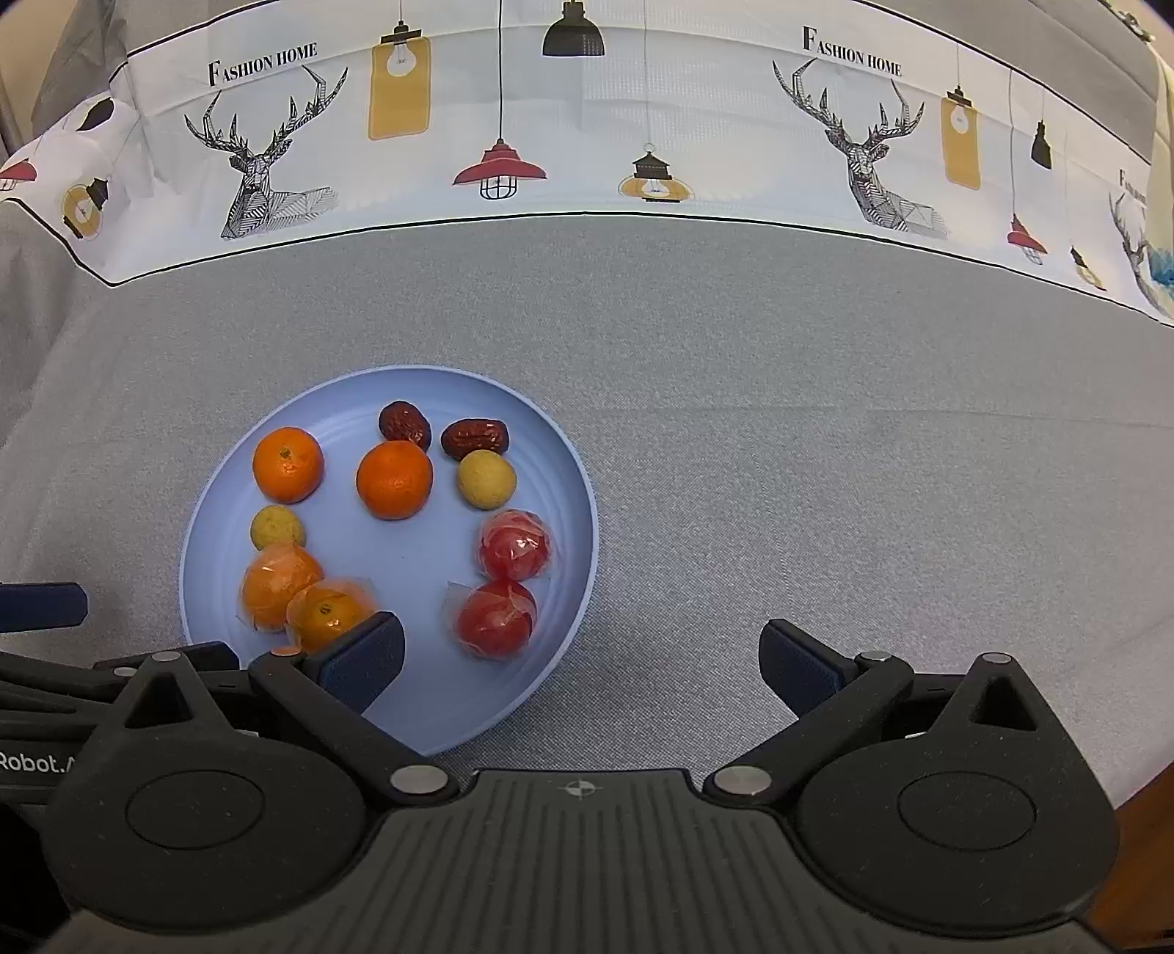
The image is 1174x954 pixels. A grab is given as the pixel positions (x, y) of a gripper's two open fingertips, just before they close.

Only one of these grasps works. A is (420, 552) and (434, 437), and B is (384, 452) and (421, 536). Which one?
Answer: B

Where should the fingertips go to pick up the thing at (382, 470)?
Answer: [[349, 509], [453, 477]]

